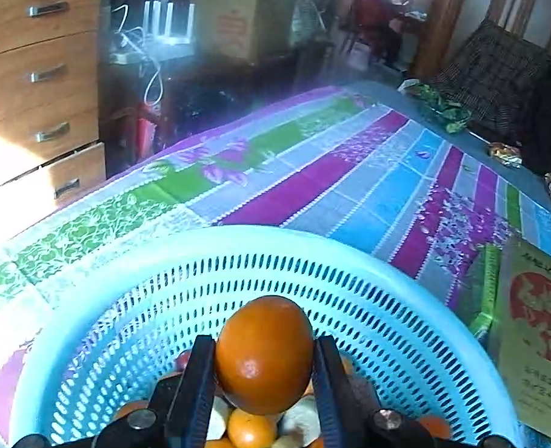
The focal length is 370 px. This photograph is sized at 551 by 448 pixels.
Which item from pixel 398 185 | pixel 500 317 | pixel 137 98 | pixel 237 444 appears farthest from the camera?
pixel 137 98

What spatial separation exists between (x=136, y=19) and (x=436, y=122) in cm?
115.4

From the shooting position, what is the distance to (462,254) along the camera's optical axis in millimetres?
575

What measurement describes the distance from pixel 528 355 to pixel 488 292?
4.19 inches

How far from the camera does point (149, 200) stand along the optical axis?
1.527 feet

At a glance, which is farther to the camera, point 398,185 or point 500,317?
point 398,185

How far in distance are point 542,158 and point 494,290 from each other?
1412 mm

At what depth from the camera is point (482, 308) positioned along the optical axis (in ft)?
1.19

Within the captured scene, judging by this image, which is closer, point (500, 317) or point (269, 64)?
point (500, 317)

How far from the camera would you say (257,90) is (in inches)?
62.38

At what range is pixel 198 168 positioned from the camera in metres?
0.55

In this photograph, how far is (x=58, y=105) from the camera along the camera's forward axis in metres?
0.87

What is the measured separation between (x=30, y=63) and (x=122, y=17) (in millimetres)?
399

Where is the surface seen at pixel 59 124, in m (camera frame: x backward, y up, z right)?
(-0.907, 0.296, -0.605)

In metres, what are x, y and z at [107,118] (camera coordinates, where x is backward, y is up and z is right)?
(-1.150, 0.373, -0.566)

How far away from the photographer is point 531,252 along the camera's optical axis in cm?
38.5

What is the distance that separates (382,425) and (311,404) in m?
0.20

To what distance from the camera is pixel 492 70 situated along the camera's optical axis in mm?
1568

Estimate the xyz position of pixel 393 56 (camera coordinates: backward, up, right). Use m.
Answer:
(-3.837, 1.945, 1.359)

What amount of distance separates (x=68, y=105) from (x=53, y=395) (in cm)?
97.4

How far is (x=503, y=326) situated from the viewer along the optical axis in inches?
12.20

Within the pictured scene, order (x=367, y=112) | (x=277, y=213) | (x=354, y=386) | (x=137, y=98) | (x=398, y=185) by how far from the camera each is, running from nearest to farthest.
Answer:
1. (x=354, y=386)
2. (x=277, y=213)
3. (x=398, y=185)
4. (x=367, y=112)
5. (x=137, y=98)
